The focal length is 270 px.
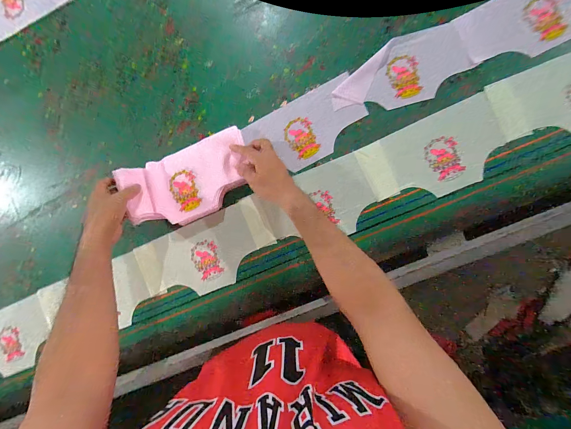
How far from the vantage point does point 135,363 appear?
581 mm

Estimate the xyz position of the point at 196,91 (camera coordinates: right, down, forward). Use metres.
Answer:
(-0.196, -0.270, 0.584)

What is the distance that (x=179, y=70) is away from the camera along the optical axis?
23.17 inches

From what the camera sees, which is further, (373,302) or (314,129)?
(314,129)

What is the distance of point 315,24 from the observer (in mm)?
546

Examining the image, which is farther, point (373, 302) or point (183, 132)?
point (183, 132)

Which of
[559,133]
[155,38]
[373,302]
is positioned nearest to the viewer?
[373,302]

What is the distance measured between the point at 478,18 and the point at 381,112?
0.778ft

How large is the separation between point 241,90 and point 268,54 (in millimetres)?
95

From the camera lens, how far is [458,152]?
50.5cm

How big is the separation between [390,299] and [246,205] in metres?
0.323

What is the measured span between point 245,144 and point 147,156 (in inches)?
9.47

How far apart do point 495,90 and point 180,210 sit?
0.652 metres

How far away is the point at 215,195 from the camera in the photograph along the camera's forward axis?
55.1 cm

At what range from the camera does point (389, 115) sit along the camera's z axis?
52.4 centimetres

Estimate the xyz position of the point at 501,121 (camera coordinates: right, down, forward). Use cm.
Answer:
(39.6, -17.2, 48.9)

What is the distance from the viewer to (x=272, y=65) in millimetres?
560

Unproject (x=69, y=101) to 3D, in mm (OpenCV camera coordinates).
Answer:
(-506, -265, 622)

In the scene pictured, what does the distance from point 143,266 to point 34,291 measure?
0.311 meters

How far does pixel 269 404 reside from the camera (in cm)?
26.5

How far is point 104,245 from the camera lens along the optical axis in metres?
0.455

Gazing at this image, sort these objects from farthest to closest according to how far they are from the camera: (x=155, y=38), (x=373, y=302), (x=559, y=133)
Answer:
(x=155, y=38), (x=559, y=133), (x=373, y=302)
